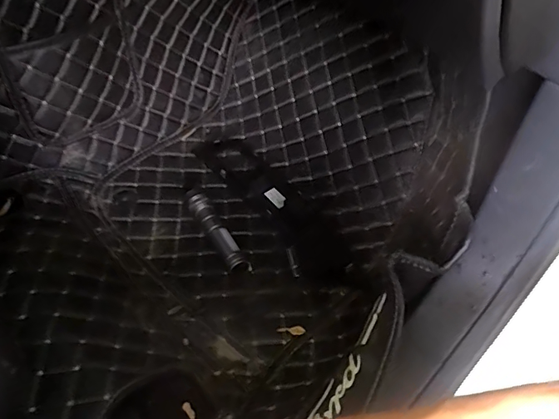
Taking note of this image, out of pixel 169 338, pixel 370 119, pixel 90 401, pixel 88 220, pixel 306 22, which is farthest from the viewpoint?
pixel 306 22

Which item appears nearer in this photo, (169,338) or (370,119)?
(169,338)

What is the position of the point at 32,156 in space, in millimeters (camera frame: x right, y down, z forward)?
(-342, -73, 641)

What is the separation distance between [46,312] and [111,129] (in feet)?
1.05

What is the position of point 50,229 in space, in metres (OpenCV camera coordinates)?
(-0.309, 0.027, 0.625)

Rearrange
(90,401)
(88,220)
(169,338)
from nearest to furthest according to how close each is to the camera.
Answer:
1. (90,401)
2. (169,338)
3. (88,220)

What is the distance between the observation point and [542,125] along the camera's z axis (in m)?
0.38

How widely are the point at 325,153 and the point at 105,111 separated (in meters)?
0.35

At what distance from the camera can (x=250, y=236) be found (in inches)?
27.32

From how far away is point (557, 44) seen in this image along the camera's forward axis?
1.104 feet

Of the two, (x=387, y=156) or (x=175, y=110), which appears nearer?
(x=387, y=156)

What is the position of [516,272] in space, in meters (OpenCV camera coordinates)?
(0.235, 0.062, 0.459)

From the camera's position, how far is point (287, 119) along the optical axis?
31.90 inches

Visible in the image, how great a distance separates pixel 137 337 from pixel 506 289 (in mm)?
398

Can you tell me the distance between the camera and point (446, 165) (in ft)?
2.09

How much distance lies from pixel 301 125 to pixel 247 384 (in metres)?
0.44

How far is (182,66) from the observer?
82.2 cm

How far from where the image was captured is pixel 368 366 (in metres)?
0.43

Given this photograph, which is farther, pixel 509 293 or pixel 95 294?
pixel 95 294

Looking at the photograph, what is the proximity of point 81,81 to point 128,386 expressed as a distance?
1.349ft

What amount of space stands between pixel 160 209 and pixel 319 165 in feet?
0.87

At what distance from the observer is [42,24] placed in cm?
54.7

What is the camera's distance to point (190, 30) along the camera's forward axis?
2.640 feet
